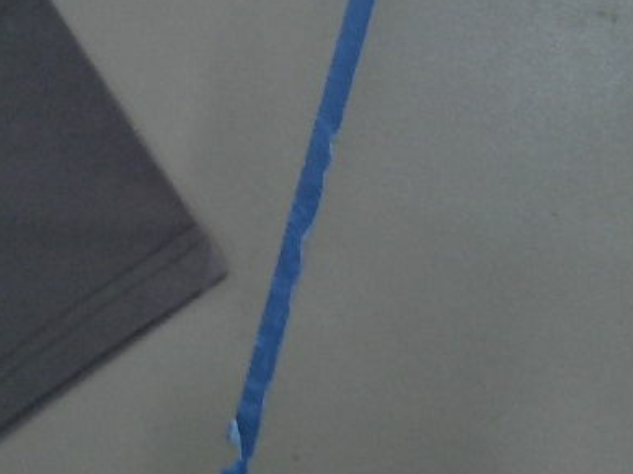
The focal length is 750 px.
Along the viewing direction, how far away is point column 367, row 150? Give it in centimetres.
about 27.3 cm
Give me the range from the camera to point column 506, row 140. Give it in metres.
about 0.268 m
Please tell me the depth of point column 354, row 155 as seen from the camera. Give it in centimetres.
about 27.4 cm
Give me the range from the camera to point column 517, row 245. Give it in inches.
about 10.4 in
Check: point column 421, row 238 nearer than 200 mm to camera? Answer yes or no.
no
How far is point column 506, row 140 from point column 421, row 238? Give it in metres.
about 0.046 m
